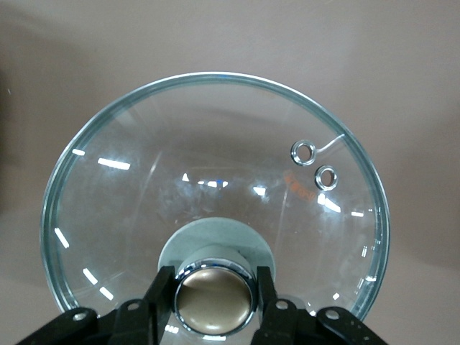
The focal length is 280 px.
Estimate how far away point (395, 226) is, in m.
0.42
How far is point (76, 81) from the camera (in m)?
0.38
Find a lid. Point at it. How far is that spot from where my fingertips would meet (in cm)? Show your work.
Where the fingertips would meet: at (214, 280), depth ≈ 16.4 cm
Lid: at (113, 176), depth ≈ 20.9 cm
Forward = object depth - fingertip depth = 20.9 - 16.4 = 4.5 cm
Right of the fingertips ≈ -7.9 cm
Down from the fingertips ≈ -6.2 cm
Total distance = √(forward² + right² + down²) = √(4.5² + (-7.9)² + (-6.2)²) = 11.0 cm
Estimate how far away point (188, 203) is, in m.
0.22
